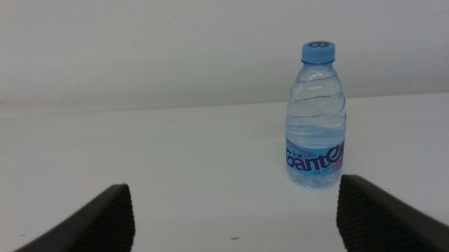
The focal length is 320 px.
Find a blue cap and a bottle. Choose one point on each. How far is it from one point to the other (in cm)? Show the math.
Blue cap: pixel (318, 50), depth ≈ 30.7 cm
Bottle: pixel (316, 120), depth ≈ 32.8 cm
Gap in the image plane ≈ 6.7 cm
Depth gap = 32.8 − 30.7 = 2.1 cm
Distance = √(gap in the image plane² + depth gap²) = √(6.7² + 2.1²) = 7.0 cm
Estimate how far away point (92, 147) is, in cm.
50.8
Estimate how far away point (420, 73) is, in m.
0.626
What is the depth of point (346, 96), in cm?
65.4
